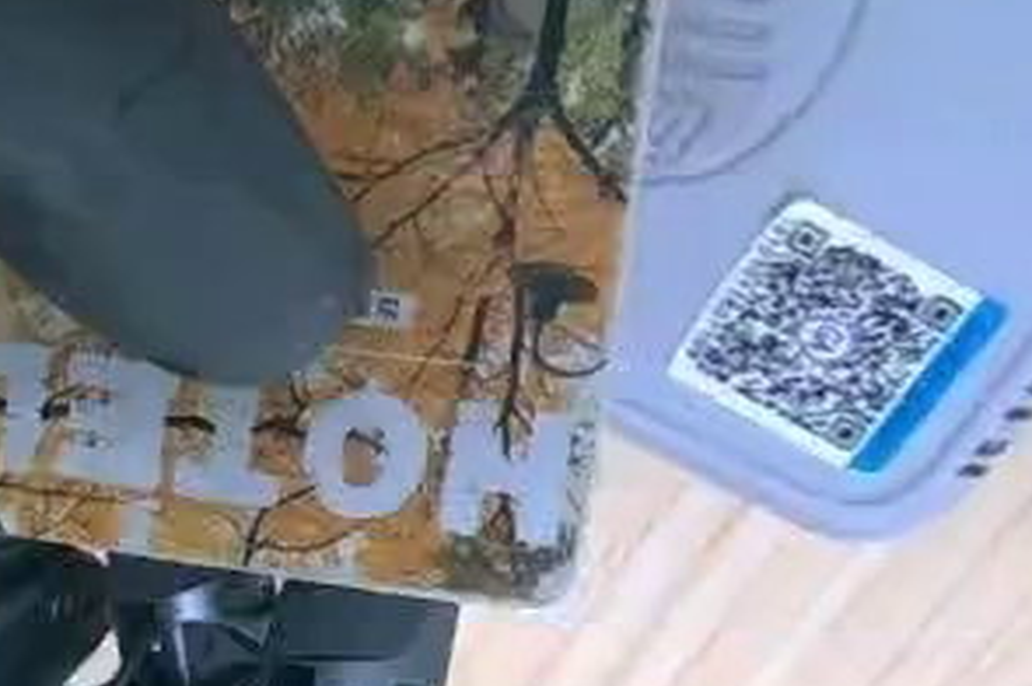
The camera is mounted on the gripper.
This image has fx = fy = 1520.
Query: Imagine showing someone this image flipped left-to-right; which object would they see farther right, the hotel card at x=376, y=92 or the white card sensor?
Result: The hotel card
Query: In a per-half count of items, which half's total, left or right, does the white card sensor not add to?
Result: Left
